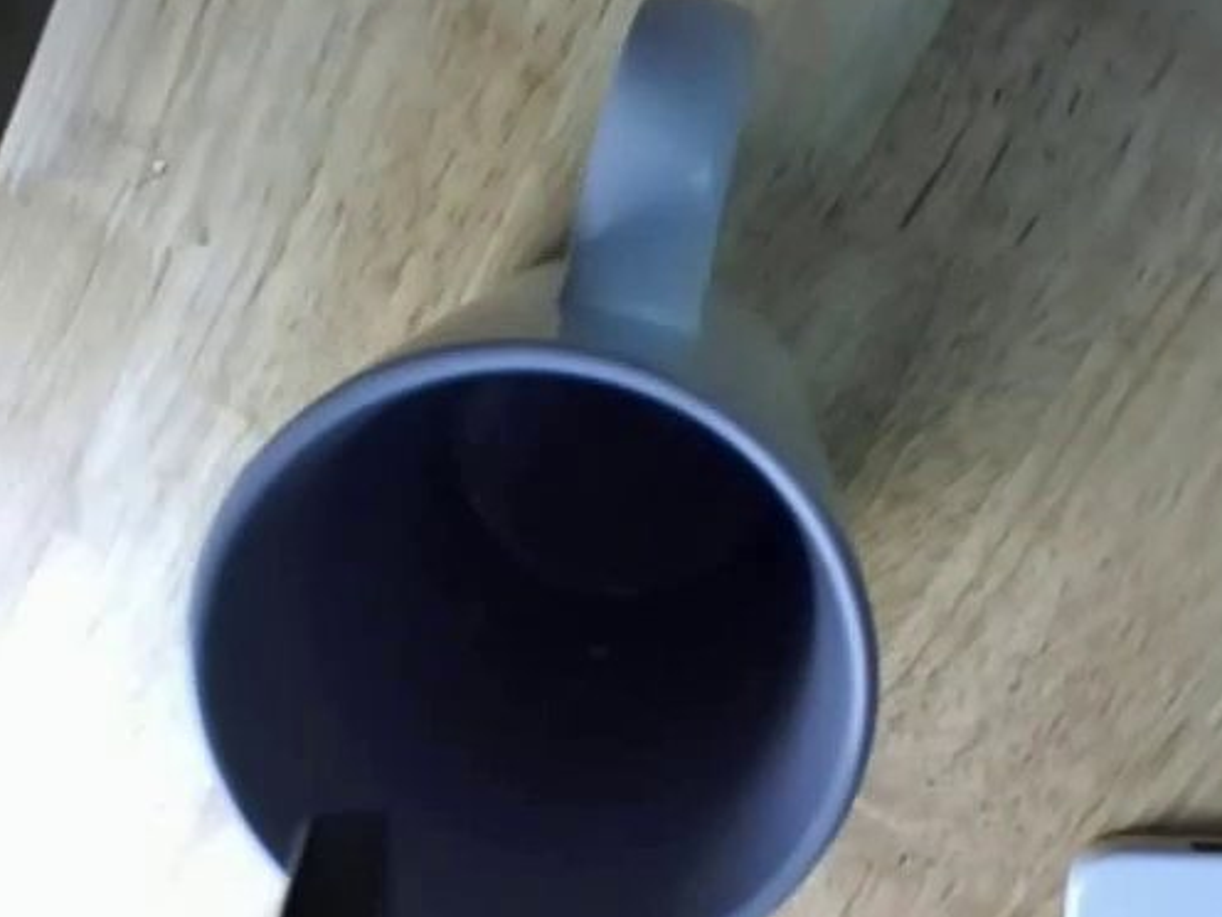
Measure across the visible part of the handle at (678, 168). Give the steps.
True size ≈ 1.7 cm
Endpoints: (591, 149), (728, 179)
Apparent size = sqrt((728 - 591)^2 + (179 - 149)^2) = 140 px
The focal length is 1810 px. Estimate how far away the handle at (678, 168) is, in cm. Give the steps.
Distance from the camera = focal length * true size / apparent size = 1810 * 1.7 / 140 = 22.0 cm
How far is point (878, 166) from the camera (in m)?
0.31
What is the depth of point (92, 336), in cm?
34.4
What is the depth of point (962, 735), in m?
0.35
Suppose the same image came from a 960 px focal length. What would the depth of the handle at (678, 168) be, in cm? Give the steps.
Distance from the camera = focal length * true size / apparent size = 960 * 1.7 / 140 = 11.7 cm
